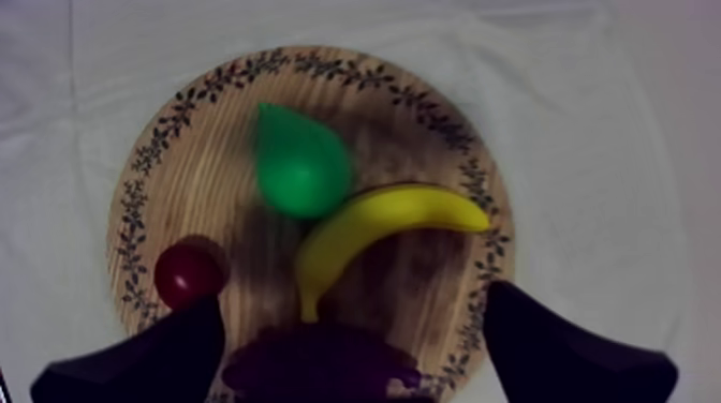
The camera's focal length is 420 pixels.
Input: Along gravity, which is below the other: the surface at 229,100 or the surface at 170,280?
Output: The surface at 229,100 is lower.
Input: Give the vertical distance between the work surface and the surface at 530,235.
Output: It's 0.0 in up.
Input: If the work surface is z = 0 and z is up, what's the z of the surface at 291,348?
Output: It's 1.4 in up.
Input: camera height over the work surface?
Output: It's 11.8 in up.
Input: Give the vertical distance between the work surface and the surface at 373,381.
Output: It's 1.6 in up.
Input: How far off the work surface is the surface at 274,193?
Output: Its height is 1.7 in.
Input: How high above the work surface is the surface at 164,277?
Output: Its height is 1.5 in.
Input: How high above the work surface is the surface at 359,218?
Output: It's 1.2 in up.
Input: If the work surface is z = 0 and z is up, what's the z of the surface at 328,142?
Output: Its height is 1.9 in.
